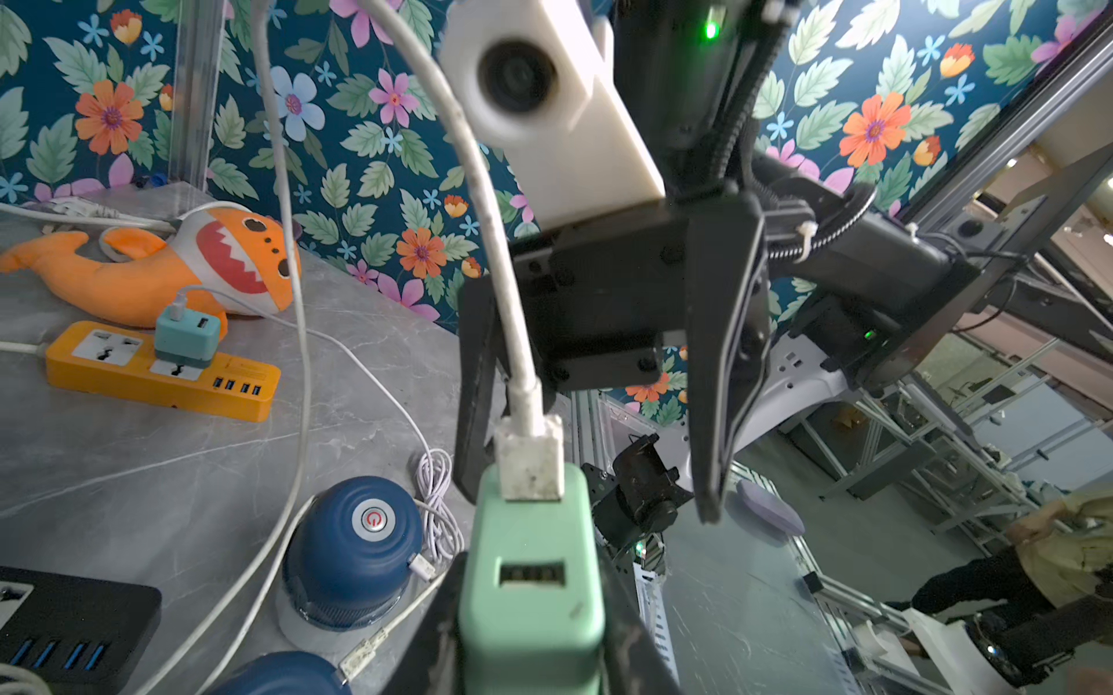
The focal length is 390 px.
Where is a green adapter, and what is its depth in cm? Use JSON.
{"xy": [531, 602], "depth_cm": 6.8}
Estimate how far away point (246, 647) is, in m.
0.279
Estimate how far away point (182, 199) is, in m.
0.557
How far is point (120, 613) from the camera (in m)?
0.240
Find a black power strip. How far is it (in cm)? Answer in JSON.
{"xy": [79, 626], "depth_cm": 22.9}
